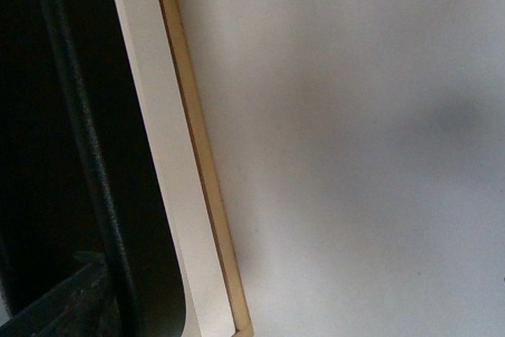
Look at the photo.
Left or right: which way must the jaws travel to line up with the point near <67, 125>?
Confirmed: left.

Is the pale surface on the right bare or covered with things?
Bare, apart from faint shadows and specks

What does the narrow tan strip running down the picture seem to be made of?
It looks like it is made of wood, or something with a wood-like finish.

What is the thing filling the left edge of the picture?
It is a dark, nearly black object with a raised ridge and a rounded lower corner, though exactly what it is isn't clear.

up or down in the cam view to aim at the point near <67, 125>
Nudge it up.

